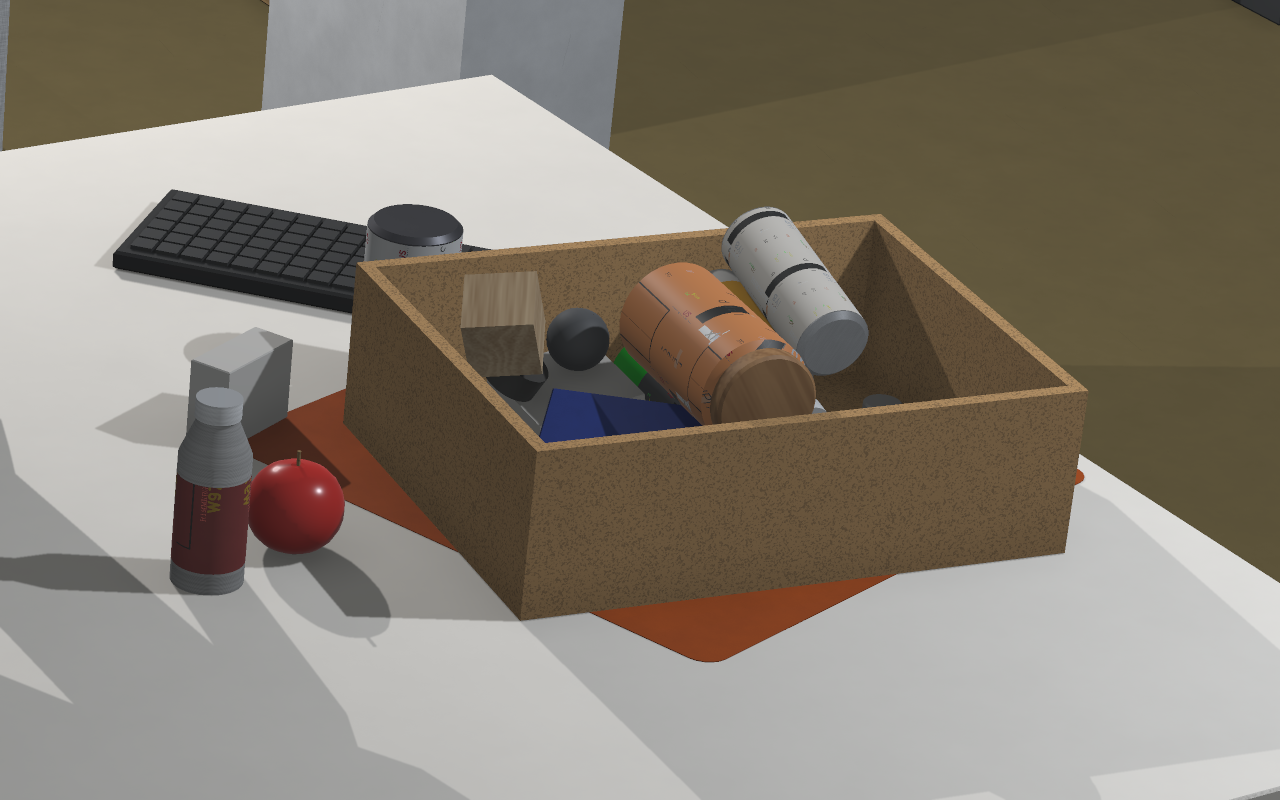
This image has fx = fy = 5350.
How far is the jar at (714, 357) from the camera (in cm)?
353.6
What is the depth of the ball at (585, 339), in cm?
356.7
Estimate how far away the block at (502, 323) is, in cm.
356.7
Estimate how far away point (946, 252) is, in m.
5.803
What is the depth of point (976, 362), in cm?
364.6
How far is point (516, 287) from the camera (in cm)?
354.1
